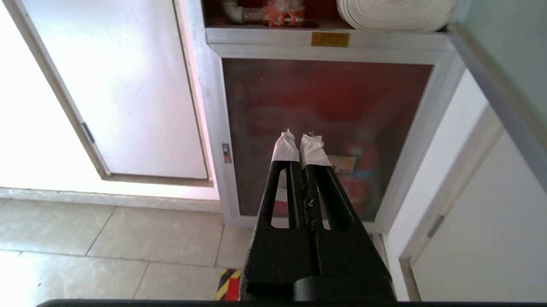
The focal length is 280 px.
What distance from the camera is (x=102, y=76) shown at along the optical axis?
1030 millimetres

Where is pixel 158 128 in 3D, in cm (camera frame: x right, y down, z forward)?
(-49.2, -11.4, 116.2)

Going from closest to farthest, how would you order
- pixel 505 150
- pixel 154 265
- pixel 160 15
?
1. pixel 505 150
2. pixel 160 15
3. pixel 154 265

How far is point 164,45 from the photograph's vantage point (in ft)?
3.084

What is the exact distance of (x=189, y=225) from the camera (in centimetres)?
136.7

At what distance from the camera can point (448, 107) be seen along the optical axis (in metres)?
0.755

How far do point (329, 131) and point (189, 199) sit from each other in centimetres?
85.0

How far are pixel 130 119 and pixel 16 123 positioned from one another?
0.497 meters

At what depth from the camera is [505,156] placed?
584mm

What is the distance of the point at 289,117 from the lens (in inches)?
32.89

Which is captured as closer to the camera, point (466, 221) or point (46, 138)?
point (466, 221)

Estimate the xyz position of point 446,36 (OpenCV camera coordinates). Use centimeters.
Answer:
(40.4, -28.2, 64.7)

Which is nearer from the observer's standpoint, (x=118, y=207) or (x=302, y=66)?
(x=302, y=66)

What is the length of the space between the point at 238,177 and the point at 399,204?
0.610 meters

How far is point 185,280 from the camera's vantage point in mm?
1170

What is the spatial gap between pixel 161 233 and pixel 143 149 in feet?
1.356

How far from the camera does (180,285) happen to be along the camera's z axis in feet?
3.790

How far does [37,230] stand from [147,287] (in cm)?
67.8

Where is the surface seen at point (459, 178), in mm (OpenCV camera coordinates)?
(485, 59, 724)

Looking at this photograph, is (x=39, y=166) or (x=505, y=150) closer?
(x=505, y=150)

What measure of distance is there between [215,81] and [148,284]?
915 mm

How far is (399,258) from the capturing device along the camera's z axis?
1.046 metres

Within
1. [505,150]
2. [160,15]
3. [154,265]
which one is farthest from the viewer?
[154,265]
